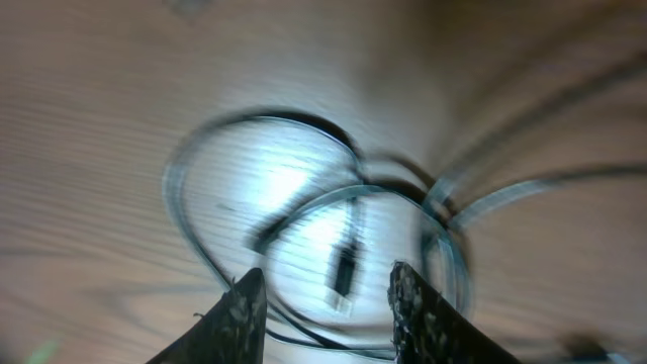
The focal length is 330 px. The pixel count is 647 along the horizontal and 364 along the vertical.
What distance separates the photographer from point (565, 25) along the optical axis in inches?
4.97

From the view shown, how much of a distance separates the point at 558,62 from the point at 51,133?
25.7cm

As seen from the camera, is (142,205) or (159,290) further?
(159,290)

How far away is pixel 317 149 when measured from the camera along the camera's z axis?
6.46 inches

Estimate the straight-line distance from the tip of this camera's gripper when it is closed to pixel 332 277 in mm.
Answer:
105

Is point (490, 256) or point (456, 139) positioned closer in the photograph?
point (456, 139)

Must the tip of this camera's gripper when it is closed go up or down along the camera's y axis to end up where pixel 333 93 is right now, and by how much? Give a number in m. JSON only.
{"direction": "up", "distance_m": 0.075}

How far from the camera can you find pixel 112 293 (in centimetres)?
23.5

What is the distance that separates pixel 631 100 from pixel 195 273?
9.55 inches

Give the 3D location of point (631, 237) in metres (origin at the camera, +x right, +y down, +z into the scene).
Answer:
(0.151, 0.027, 0.158)

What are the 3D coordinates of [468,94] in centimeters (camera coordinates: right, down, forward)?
(6.4, -3.8, 14.2)

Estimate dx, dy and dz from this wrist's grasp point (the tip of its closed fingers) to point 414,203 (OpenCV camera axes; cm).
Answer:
(4.9, -2.3, 7.3)

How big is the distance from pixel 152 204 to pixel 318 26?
140mm

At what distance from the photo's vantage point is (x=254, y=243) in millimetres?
195

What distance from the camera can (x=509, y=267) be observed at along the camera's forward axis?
0.175 metres

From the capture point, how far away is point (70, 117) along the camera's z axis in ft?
0.586

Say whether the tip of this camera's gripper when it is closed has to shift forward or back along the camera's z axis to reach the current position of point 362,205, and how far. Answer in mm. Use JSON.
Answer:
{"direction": "forward", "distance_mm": 79}

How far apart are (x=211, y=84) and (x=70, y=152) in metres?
0.102

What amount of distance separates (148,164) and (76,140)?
44 mm

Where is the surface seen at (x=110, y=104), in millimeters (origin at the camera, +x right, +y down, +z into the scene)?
(-111, -40, 171)

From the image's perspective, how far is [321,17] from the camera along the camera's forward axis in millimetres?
138

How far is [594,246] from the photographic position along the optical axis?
0.163 metres

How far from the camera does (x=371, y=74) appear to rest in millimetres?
145

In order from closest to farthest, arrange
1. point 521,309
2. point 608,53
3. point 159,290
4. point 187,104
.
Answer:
1. point 608,53
2. point 187,104
3. point 521,309
4. point 159,290

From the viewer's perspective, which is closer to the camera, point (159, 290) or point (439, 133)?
point (439, 133)

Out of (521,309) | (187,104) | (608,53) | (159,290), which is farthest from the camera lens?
(159,290)

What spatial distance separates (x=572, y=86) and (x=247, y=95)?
0.142 meters
